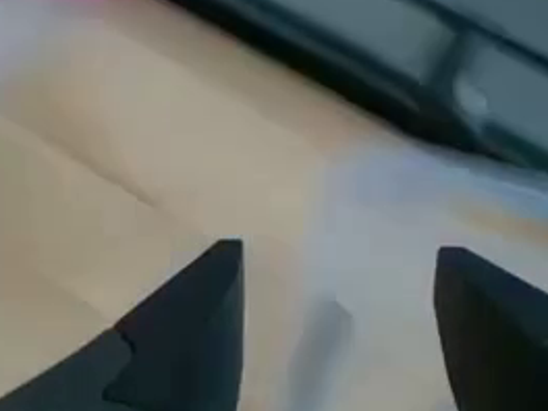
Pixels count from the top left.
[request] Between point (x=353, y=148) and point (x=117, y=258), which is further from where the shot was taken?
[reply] point (x=353, y=148)
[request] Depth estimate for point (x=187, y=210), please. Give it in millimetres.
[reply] approx. 273 millimetres
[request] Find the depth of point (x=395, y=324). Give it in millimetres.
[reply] approx. 269 millimetres
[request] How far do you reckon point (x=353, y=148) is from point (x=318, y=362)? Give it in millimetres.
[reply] approx. 106 millimetres
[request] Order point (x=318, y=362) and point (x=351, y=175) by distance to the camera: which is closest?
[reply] point (x=318, y=362)
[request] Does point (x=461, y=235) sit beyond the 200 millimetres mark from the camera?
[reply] yep
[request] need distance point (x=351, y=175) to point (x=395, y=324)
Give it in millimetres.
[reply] approx. 71 millimetres
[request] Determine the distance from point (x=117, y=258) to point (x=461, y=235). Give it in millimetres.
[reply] approx. 150 millimetres
